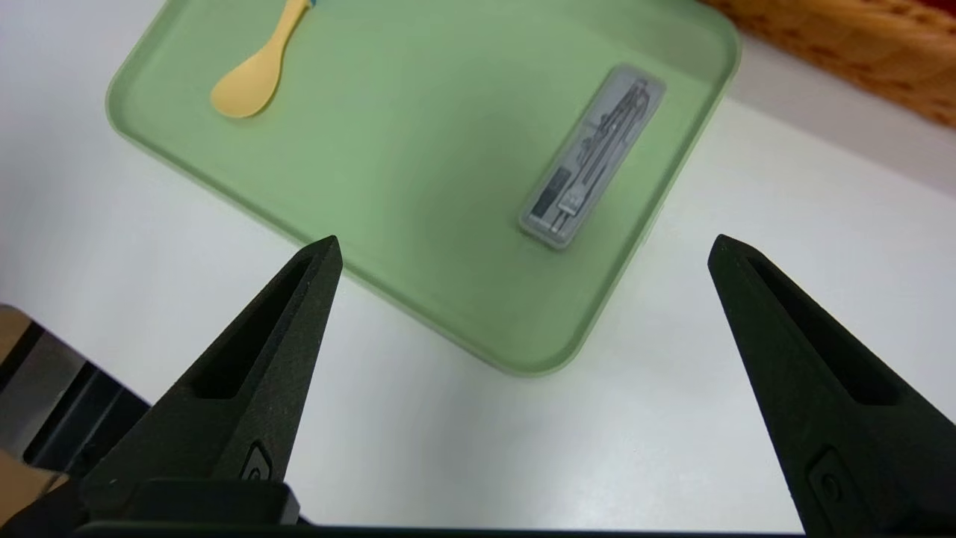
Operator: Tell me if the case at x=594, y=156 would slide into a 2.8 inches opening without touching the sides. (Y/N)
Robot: Y
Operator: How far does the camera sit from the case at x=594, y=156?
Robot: about 12 inches
